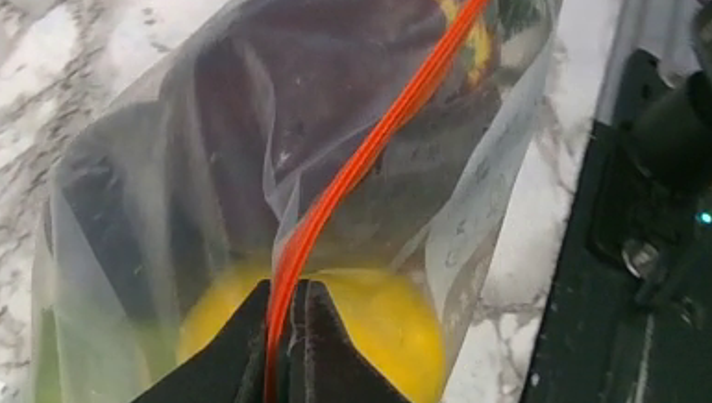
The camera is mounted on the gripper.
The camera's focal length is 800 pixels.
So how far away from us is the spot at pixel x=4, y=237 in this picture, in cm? 33.1 cm
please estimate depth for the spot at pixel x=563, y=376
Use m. 0.424 m
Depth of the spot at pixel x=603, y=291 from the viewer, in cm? 46.6 cm
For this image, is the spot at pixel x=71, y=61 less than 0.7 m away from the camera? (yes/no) Yes
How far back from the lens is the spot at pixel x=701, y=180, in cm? 50.7 cm
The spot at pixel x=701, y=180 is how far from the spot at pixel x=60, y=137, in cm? 38.1 cm
